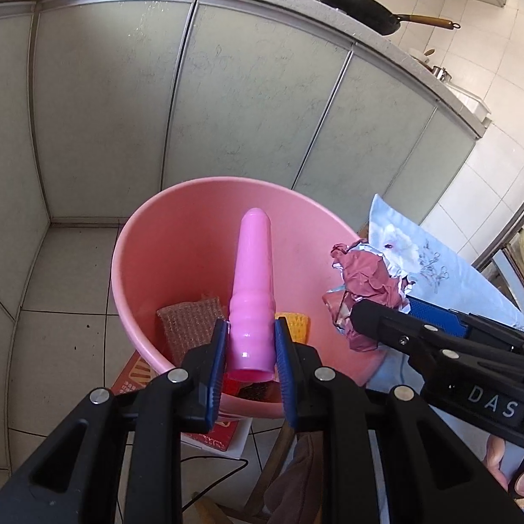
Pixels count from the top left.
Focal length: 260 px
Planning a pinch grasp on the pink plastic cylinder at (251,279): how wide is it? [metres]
0.021m.
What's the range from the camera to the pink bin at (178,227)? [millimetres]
250mm.
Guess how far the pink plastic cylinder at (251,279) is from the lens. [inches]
5.2in.
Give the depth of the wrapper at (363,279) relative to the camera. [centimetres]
14.5cm.
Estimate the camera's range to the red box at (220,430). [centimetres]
29.5cm.
